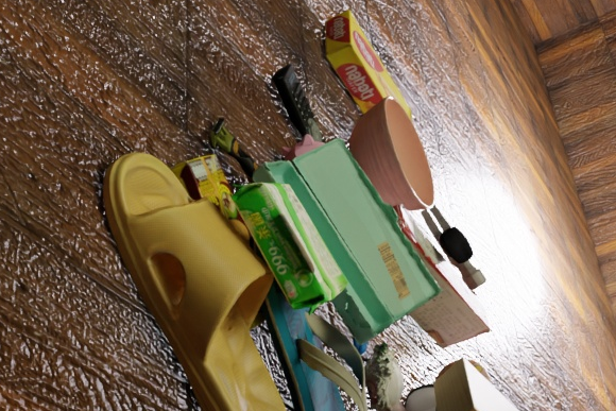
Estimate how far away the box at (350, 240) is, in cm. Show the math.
Edge pixels: (299, 156), (401, 318)
Physical size ~ 18.1 cm
Apparent size = sqrt((401 - 299)**2 + (318 - 156)**2) = 191 px
Focal length ~ 970 px
Distance from the camera = focal length * physical size / apparent size = 970 * 18.1 / 191 = 91.9 cm
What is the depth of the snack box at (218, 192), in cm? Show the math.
Edge pixels: (183, 161), (263, 320)
Physical size ~ 15.0 cm
Apparent size = sqrt((263 - 183)**2 + (320 - 161)**2) = 178 px
Distance from the camera = focal length * physical size / apparent size = 970 * 15.0 / 178 = 81.7 cm
